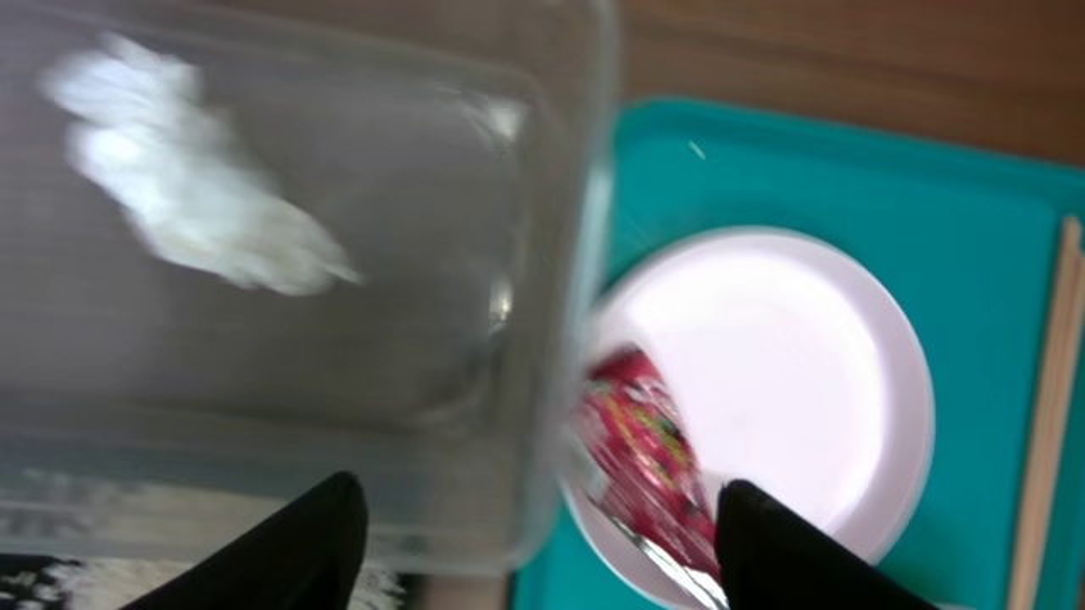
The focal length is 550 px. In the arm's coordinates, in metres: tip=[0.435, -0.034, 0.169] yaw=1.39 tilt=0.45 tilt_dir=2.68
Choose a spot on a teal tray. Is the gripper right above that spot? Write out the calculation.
Teal tray: pixel (943, 212)
Where the gripper would land: (495, 368)
Gap right in the picture ~ 0.239 m
Gap up in the picture ~ 0.080 m
Picture right, in the arm's axes = (cos(yaw), sin(yaw)) = (cos(1.39), sin(1.39)) = (0.180, 0.984)
Picture up, in the arm's axes = (-sin(yaw), cos(yaw)) = (-0.984, 0.180)
Move = gap right * picture right + gap up * picture up = 0.239 * (0.180, 0.984) + 0.080 * (-0.984, 0.180) = (-0.036, 0.250) m
New position = tip + move = (0.435, -0.034) + (-0.036, 0.250) = (0.399, 0.216) m
Distance to move = sqrt((-0.036)**2 + 0.250**2) = 0.253 m
Lined up (within 0.02 m)? 0.253 >= 0.02, so no
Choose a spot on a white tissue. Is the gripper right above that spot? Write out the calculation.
White tissue: pixel (156, 149)
Where the gripper would land: (495, 368)
Gap right in the picture ~ -0.137 m
Gap up in the picture ~ 0.092 m
Picture right, in the arm's axes = (cos(yaw), sin(yaw)) = (cos(1.39), sin(1.39)) = (0.180, 0.984)
Picture up, in the arm's axes = (-sin(yaw), cos(yaw)) = (-0.984, 0.180)
Move = gap right * picture right + gap up * picture up = -0.137 * (0.180, 0.984) + 0.092 * (-0.984, 0.180) = (-0.115, -0.118) m
New position = tip + move = (0.435, -0.034) + (-0.115, -0.118) = (0.320, -0.152) m
Distance to move = sqrt((-0.115)**2 + (-0.118)**2) = 0.165 m
Lined up (within 0.02 m)? 0.165 >= 0.02, so no
